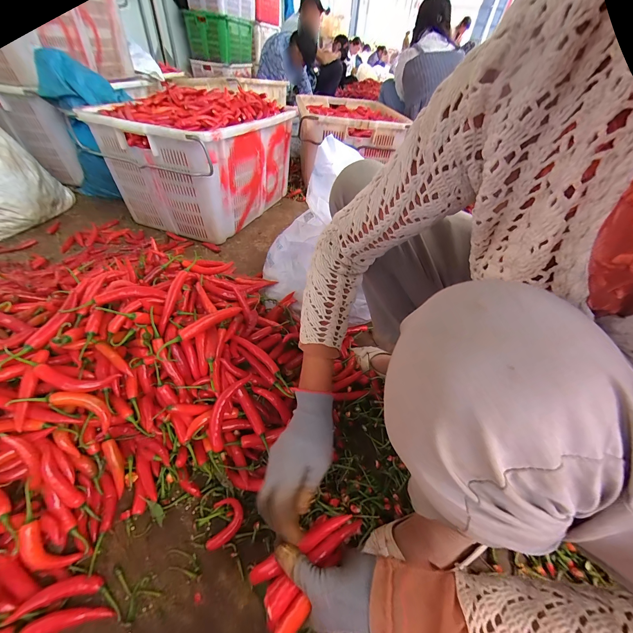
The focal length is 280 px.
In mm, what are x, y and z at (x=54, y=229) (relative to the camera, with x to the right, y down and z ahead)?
(-858, -284, 907)

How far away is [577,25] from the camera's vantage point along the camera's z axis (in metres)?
0.137

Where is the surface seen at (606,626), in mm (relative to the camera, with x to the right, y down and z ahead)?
(211, 225, 201)

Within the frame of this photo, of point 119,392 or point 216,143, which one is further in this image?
point 216,143

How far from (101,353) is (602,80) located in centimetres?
60.9

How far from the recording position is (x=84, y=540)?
1.273 feet

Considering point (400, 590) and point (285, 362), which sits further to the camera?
point (285, 362)

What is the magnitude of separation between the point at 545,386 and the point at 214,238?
39.62 inches

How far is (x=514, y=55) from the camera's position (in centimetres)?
16.1

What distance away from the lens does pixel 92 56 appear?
92.7 centimetres

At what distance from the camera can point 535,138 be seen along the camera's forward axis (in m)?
0.168

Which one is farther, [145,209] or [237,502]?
[145,209]

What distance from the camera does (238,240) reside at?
100.7 centimetres

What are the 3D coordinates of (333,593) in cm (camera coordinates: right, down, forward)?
(1.6, 25.6, 25.6)

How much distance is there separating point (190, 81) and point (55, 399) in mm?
1721

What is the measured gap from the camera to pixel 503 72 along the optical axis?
0.166m

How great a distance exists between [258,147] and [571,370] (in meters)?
1.079

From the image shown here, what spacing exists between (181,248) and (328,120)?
0.767m

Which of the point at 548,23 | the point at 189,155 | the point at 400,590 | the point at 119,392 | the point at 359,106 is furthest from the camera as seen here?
the point at 359,106

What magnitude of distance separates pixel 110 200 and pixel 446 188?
1.293 m

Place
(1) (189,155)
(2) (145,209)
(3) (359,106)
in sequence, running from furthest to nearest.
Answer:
(3) (359,106)
(2) (145,209)
(1) (189,155)

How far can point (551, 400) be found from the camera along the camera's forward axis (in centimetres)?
10.9

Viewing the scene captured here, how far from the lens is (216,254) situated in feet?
3.053
